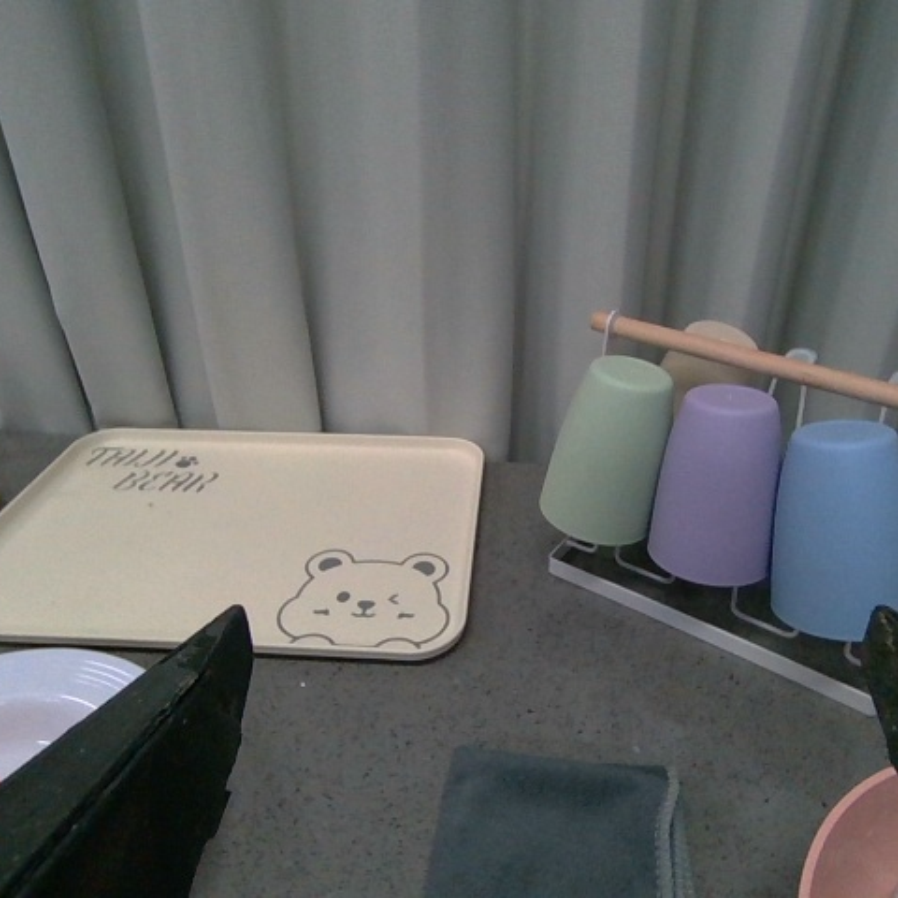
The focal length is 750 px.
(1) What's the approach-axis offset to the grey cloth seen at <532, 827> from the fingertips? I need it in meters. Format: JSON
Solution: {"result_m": 0.149}
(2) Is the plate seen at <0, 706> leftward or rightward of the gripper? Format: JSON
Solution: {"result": "left"}
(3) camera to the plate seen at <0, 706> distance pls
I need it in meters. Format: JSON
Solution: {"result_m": 0.416}
